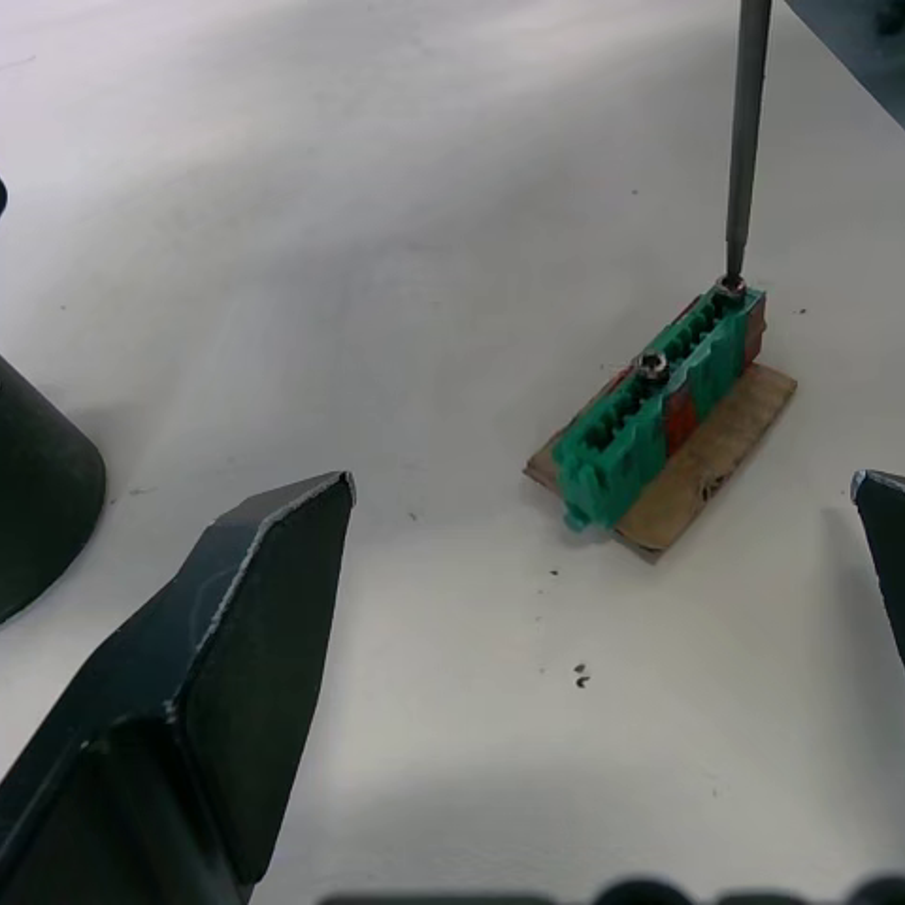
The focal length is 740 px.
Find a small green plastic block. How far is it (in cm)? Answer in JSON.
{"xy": [617, 444], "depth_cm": 10.7}
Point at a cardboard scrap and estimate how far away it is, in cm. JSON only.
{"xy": [726, 438], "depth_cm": 12.3}
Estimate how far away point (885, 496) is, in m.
0.095
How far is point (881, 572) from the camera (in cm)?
10.1
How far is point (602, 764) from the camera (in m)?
0.098
